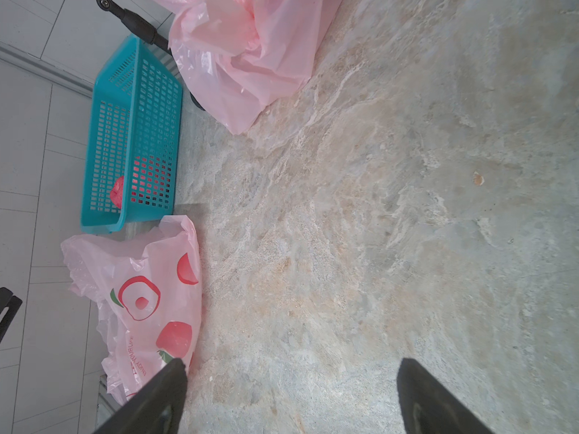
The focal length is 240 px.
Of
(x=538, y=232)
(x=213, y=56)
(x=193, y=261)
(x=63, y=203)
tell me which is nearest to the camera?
(x=538, y=232)

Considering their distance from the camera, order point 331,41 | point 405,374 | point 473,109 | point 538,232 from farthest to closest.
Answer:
point 331,41
point 473,109
point 538,232
point 405,374

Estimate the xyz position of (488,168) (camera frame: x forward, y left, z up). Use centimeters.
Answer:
(21.1, -17.3, 3.9)

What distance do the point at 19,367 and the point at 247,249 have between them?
68.3 centimetres

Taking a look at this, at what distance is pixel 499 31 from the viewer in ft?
0.725

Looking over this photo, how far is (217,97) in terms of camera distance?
326 mm

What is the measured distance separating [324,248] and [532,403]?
0.211m

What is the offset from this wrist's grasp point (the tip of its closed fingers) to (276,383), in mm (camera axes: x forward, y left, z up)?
(226, 19, -155)

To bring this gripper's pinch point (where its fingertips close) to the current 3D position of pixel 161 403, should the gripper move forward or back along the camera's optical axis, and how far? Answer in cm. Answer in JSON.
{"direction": "back", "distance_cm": 2.0}

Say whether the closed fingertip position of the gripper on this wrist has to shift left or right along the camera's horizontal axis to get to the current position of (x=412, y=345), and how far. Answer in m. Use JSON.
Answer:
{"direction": "right", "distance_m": 0.117}

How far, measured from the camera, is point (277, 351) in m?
0.325

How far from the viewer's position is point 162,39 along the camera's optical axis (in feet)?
1.347

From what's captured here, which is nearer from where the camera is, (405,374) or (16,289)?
(405,374)

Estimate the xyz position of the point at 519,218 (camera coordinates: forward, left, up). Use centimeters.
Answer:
(19.5, -18.7, -0.1)

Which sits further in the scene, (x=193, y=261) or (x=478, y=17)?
(x=193, y=261)

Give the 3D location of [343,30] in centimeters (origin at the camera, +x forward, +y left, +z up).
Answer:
(32.5, -7.0, 22.5)

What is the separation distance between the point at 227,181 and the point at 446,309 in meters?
0.360

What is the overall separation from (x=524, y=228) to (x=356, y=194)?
14.6 cm

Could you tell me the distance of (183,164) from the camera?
54.1cm

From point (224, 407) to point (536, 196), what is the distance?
0.456 meters

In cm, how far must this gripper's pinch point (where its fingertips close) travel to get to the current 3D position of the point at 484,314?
19.6

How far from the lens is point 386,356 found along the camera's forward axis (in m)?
0.241

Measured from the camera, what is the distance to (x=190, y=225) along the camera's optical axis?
0.454m

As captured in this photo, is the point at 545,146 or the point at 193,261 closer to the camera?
the point at 545,146

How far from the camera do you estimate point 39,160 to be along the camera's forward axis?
25.07 inches

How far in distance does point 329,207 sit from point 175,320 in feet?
1.034

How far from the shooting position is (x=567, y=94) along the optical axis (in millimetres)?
188
